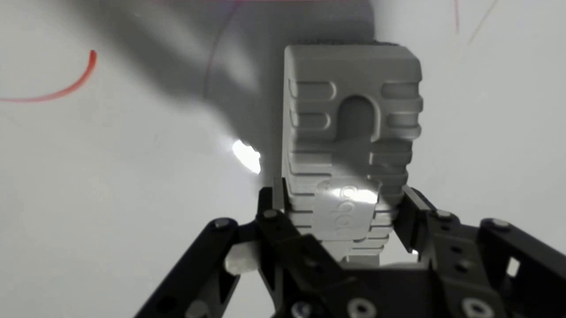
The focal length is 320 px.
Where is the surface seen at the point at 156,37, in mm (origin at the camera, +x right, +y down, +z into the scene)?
(-62, -59, 156)

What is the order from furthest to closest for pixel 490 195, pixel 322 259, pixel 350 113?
pixel 490 195 > pixel 350 113 > pixel 322 259

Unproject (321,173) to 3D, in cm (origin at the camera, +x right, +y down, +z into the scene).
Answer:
(1.6, 0.6, 14.1)

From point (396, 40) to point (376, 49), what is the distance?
0.04 metres

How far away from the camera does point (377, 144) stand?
5.48 inches

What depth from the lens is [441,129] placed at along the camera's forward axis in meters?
0.20

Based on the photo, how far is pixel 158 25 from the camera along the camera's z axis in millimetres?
154

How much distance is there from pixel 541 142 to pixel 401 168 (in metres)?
0.13

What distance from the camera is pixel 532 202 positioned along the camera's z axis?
23.6 centimetres

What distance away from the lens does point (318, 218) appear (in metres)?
0.15

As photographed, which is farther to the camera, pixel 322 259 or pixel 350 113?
pixel 350 113

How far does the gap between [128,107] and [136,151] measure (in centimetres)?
2.6

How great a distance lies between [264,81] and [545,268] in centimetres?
13.9

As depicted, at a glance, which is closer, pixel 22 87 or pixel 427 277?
pixel 427 277

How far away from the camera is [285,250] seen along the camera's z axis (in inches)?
3.95

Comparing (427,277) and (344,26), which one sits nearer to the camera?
(427,277)

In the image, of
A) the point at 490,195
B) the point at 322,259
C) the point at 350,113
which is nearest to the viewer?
the point at 322,259

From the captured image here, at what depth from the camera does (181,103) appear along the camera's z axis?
17.3cm

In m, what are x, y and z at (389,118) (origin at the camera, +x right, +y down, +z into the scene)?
(0.043, -0.018, 0.134)

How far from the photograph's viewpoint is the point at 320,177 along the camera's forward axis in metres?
0.14

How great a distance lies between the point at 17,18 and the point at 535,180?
1.030 feet

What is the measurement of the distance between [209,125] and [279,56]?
0.05 m

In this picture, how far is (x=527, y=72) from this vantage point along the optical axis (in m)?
0.19
